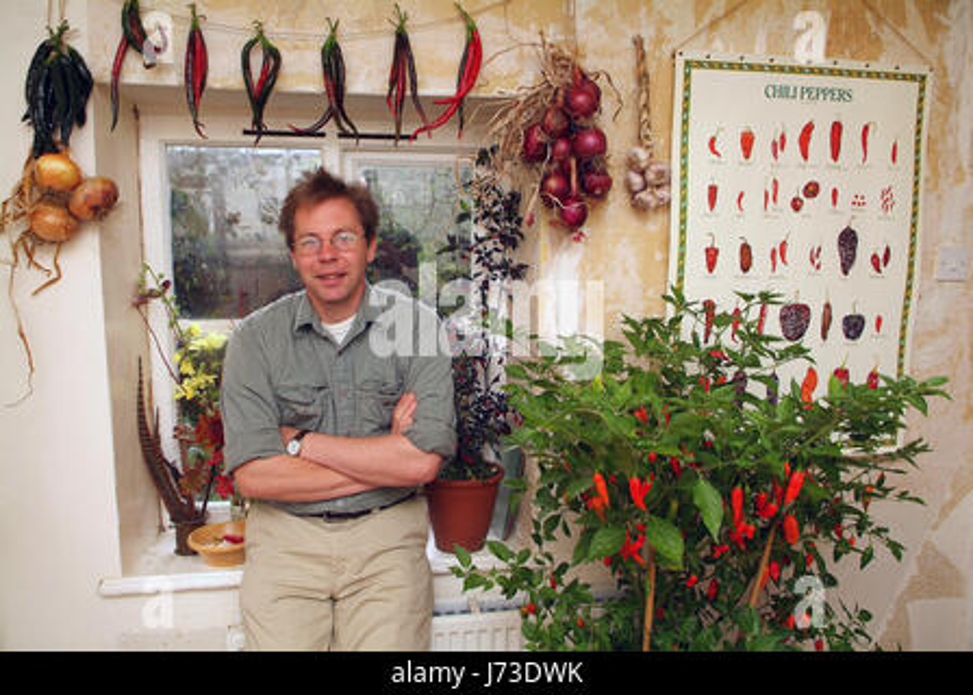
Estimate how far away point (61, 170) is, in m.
1.402
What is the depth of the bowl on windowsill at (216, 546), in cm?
165.8
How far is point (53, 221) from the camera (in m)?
1.432
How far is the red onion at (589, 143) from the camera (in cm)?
147.8
